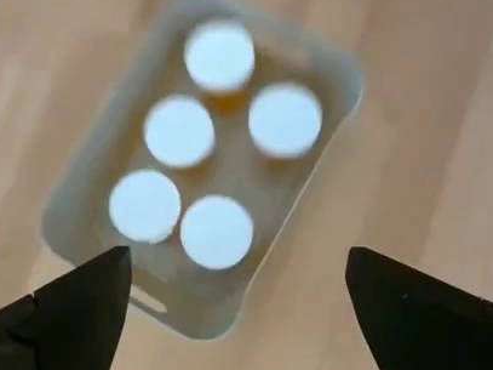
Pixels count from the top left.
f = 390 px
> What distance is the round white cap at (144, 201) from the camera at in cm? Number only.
24.5
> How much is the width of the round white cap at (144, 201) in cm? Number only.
4.4
